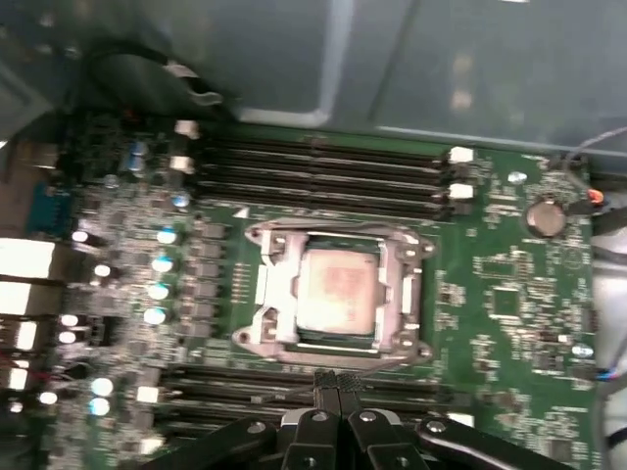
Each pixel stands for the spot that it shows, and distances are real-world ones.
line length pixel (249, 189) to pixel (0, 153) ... 115mm
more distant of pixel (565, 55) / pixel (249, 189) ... Pixel (249, 189)
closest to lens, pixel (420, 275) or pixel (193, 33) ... Pixel (193, 33)
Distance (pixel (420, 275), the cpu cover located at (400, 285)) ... 15mm
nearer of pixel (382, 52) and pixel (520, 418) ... Pixel (382, 52)
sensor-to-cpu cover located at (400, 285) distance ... 203mm
